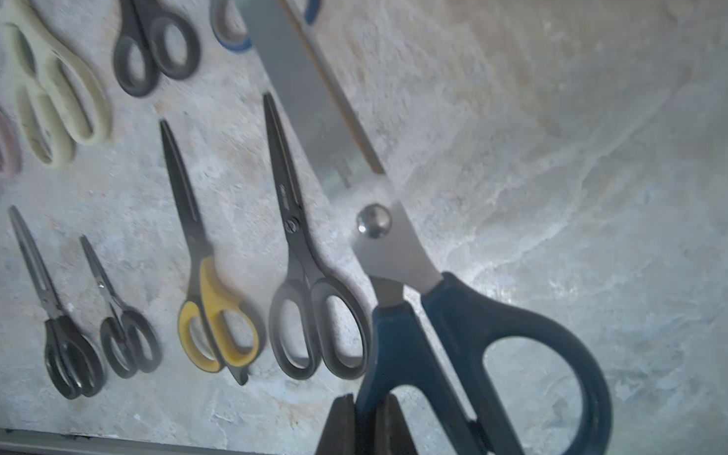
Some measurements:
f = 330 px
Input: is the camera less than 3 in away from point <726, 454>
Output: No
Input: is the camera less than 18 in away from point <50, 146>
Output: Yes
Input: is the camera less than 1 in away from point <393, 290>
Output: No
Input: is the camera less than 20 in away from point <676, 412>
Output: Yes
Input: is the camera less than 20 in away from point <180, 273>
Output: Yes
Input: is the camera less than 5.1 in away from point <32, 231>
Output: No
